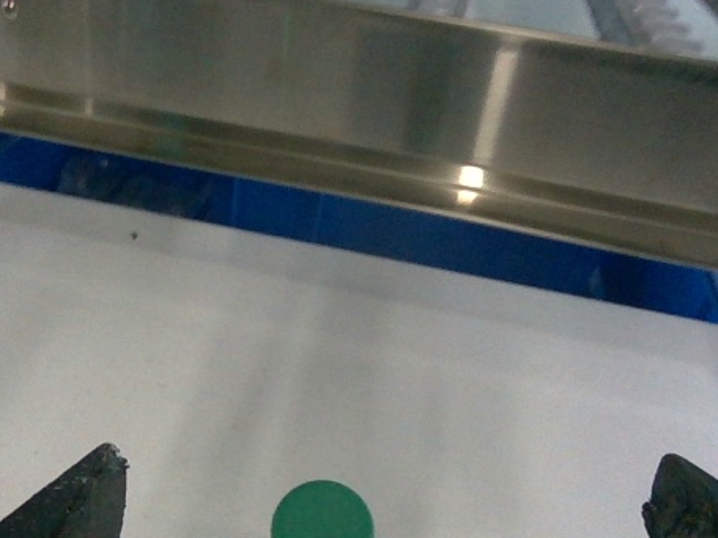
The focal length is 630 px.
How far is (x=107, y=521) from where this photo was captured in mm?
88

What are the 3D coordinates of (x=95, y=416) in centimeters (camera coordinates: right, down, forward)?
(-14.2, 7.9, 32.6)

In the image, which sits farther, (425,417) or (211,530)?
(425,417)

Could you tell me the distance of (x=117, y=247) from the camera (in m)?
0.416

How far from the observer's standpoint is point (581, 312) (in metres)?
0.420

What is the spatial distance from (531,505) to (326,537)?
0.142m

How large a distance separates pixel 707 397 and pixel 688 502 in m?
0.337

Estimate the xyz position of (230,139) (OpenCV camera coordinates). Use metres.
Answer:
(-0.069, -0.070, 0.343)

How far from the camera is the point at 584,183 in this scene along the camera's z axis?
1.084 ft

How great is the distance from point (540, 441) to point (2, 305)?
327 millimetres

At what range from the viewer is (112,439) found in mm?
317

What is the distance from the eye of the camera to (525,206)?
0.343m

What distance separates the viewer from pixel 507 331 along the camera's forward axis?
40.1cm

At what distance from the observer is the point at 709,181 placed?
31.9 cm

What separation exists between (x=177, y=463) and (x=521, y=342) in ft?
0.716

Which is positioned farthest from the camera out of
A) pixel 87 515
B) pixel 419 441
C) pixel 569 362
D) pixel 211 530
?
pixel 569 362

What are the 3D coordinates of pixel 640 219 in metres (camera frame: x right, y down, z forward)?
(0.146, -0.025, 0.338)

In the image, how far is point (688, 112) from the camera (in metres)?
0.299

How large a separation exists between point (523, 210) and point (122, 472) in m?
0.287

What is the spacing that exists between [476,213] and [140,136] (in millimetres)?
187

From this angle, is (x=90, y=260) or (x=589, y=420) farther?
(x=90, y=260)

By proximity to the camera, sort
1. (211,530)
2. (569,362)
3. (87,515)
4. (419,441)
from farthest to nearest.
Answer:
(569,362)
(419,441)
(211,530)
(87,515)

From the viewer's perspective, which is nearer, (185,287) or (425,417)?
(425,417)
